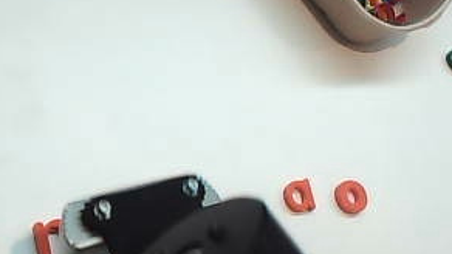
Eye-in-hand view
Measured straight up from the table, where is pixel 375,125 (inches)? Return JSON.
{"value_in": 0}
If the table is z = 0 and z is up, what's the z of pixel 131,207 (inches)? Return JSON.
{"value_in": 5}
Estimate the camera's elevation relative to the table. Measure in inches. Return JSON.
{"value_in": 16}
